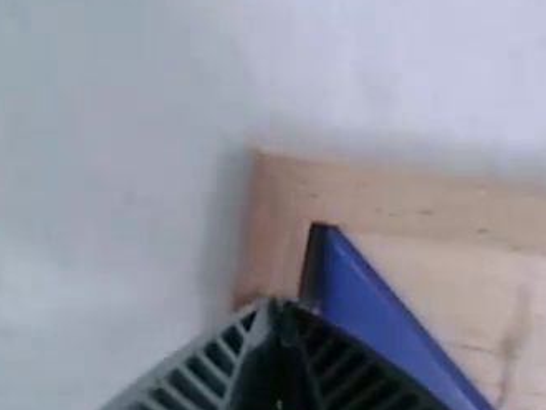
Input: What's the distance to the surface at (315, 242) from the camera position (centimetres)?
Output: Maybe 12.4 cm.
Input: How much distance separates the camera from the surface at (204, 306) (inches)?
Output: Looks like 5.0 in.
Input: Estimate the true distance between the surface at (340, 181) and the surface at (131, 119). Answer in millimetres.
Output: Looks like 34 mm.
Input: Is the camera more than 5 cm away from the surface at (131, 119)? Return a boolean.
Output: True
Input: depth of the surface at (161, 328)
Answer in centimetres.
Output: Roughly 12.8 cm from the viewpoint.
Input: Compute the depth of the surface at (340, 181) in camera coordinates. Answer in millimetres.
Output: Around 121 mm.
